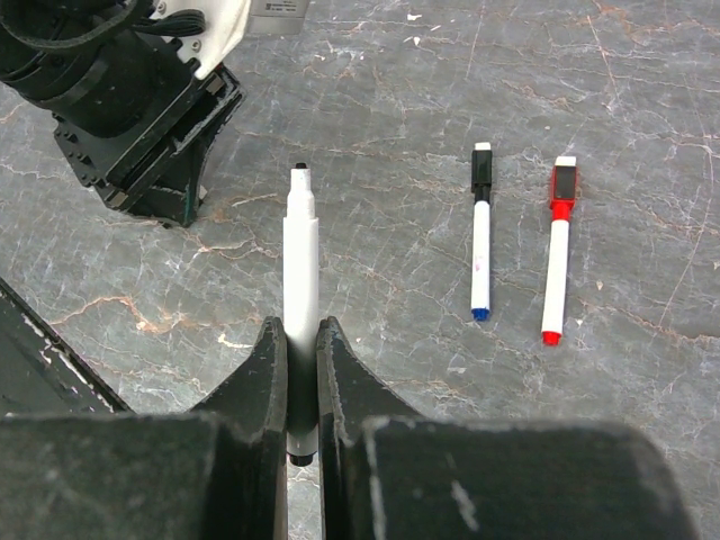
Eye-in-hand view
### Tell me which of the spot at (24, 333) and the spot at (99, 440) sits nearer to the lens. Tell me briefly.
the spot at (99, 440)

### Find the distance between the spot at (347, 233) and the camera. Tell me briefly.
Roughly 315 mm from the viewpoint.

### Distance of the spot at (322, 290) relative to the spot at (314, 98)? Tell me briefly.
~155 mm

